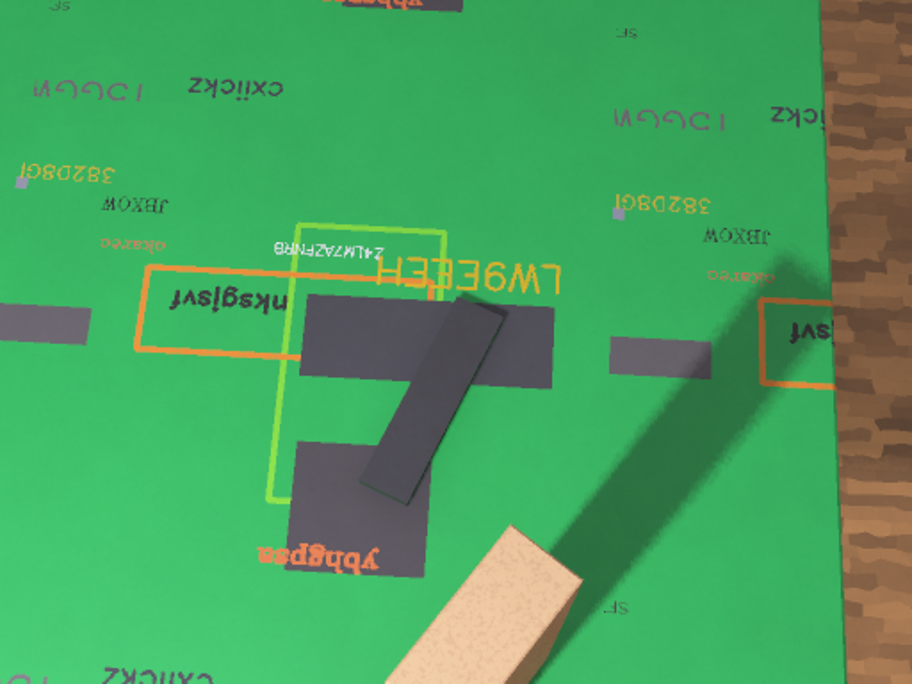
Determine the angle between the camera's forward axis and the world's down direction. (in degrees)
20
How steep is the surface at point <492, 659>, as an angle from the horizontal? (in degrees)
0
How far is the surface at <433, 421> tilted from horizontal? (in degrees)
0
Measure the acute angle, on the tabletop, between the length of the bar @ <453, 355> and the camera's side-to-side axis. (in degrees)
64
